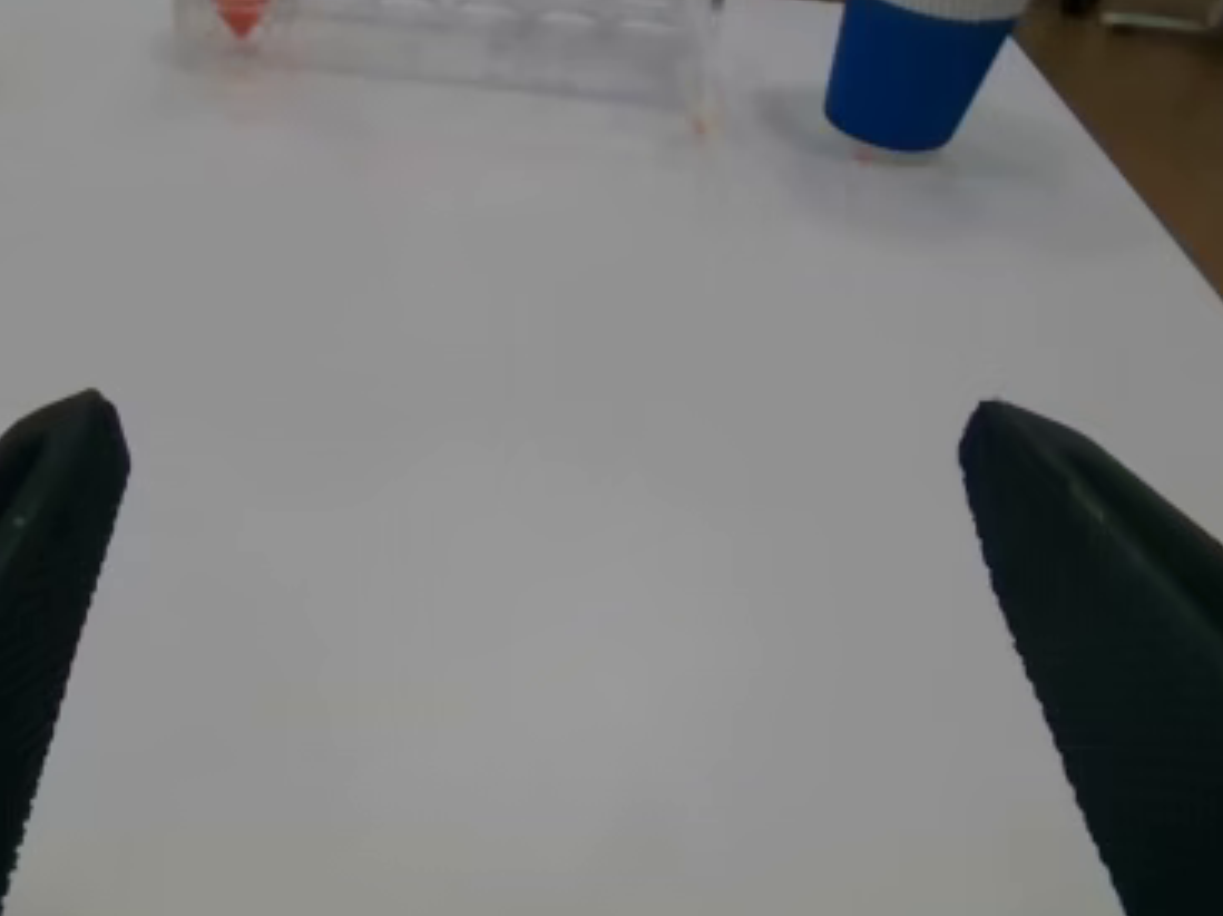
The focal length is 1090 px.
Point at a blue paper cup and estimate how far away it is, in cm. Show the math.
Location: (933, 1)
Edges: (845, 12), (1003, 41)
Size in pixels = sqrt((1003 - 845)**2 + (41 - 12)**2) = 161 px
Real size ~ 6.4 cm
Depth = focal length * real size / size in pixels = 1090 * 6.4 / 161 = 43.3 cm
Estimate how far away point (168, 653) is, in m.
0.27
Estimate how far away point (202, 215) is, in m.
0.41
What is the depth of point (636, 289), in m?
0.40
